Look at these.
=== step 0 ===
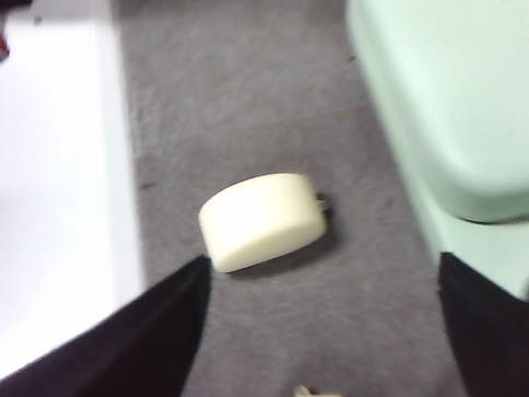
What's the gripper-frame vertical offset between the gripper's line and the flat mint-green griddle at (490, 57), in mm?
31mm up

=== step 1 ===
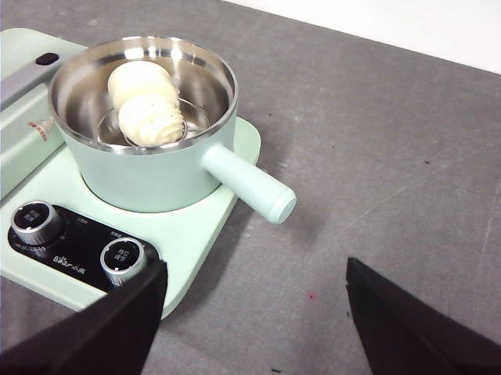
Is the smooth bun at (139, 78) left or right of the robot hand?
Left

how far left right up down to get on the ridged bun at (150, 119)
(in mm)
92mm left, 16mm up

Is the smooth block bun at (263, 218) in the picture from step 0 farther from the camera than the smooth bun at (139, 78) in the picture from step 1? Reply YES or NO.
NO

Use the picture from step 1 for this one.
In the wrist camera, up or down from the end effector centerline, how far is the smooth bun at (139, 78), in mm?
46mm up

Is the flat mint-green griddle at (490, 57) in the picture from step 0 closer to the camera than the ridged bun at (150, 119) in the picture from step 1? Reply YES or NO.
YES

